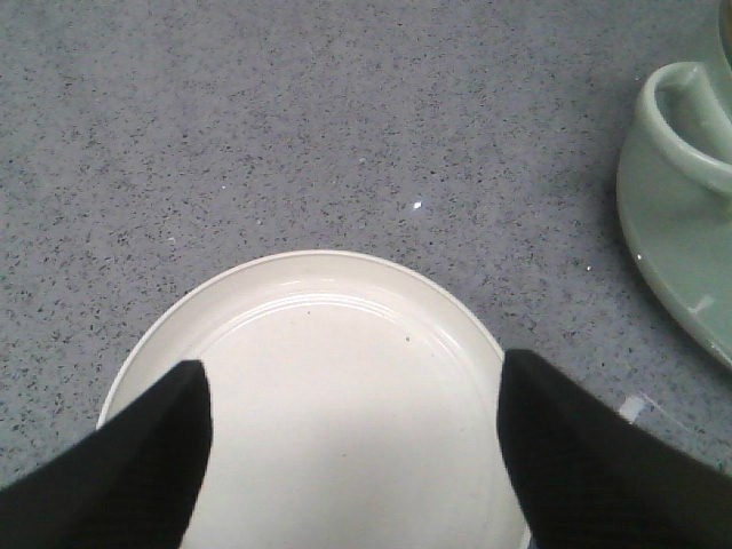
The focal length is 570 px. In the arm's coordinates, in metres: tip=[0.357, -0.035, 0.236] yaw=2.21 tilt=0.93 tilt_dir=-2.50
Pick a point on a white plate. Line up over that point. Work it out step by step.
White plate: pixel (355, 376)
Going straight down, the gripper lands at: (343, 507)
Gap right in the image ~ 0.005 m
Gap up in the image ~ 0.061 m
Image right, in the arm's axes = (cos(yaw), sin(yaw)) = (cos(2.21), sin(2.21)) = (-0.597, 0.803)
Image up, in the arm's axes = (-sin(yaw), cos(yaw)) = (-0.803, -0.597)
Move = gap right * image right + gap up * image up = 0.005 * (-0.597, 0.803) + 0.061 * (-0.803, -0.597) = (-0.052, -0.032) m
Target = tip + move = (0.357, -0.035) + (-0.052, -0.032) = (0.305, -0.067) m
Length of the move = sqrt((-0.052)**2 + (-0.032)**2) = 0.061 m
Lined up before moving (within 0.02 m)? 0.061 >= 0.02, so no
